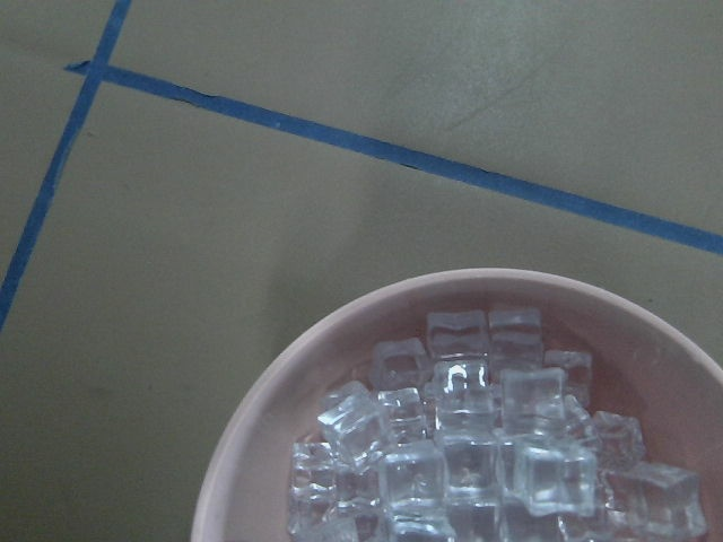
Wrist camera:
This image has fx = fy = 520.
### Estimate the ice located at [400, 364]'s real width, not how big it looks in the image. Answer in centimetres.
2.8 centimetres

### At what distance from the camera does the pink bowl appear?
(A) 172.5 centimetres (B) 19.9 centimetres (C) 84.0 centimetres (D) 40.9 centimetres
B

